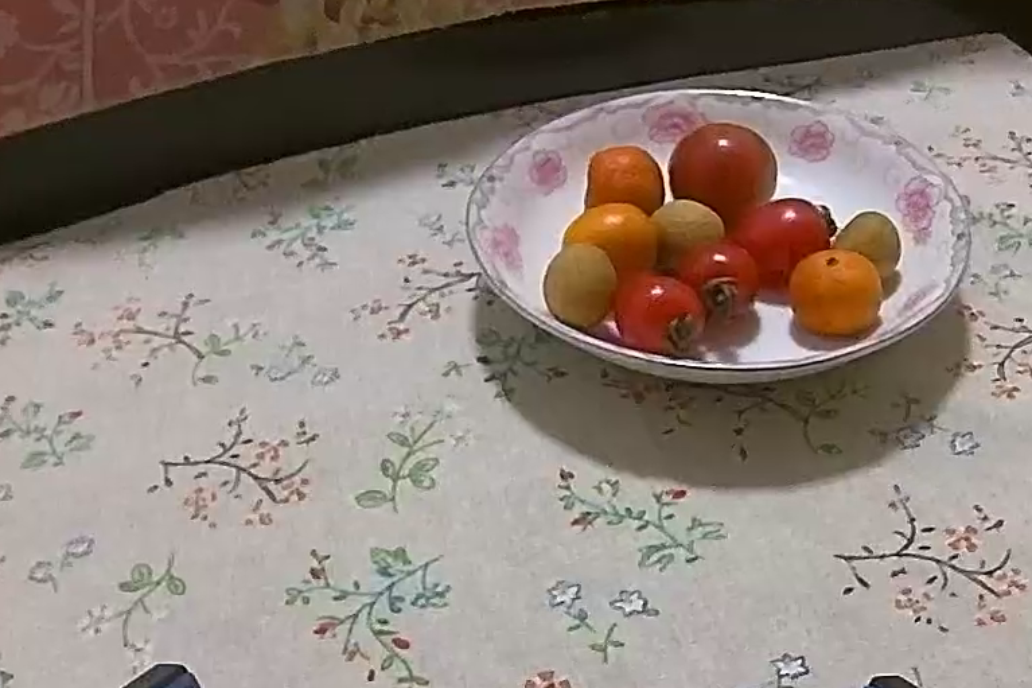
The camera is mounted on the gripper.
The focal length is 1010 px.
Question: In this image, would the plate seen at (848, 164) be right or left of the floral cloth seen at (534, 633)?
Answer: Right

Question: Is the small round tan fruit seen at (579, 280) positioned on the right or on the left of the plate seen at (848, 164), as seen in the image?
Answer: Left

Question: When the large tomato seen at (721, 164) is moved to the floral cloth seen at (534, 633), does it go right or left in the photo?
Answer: Left

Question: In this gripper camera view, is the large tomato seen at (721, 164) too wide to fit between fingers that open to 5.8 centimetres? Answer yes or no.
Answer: No

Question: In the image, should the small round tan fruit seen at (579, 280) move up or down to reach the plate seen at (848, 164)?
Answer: Up

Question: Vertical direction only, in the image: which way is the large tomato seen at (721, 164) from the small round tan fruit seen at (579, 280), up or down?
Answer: Up

